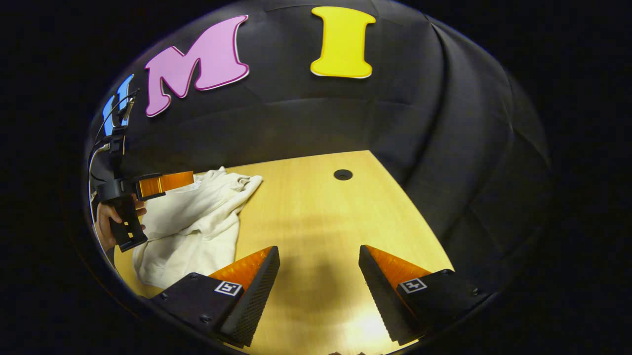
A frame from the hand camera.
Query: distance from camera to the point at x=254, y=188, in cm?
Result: 41.6 cm
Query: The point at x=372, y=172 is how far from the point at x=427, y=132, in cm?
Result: 30.5 cm
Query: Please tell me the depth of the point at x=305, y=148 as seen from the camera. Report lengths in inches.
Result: 20.8 in
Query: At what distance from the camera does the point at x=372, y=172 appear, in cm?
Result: 46.3 cm
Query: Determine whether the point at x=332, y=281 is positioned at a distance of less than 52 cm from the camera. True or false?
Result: true
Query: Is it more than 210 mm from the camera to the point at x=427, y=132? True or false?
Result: true
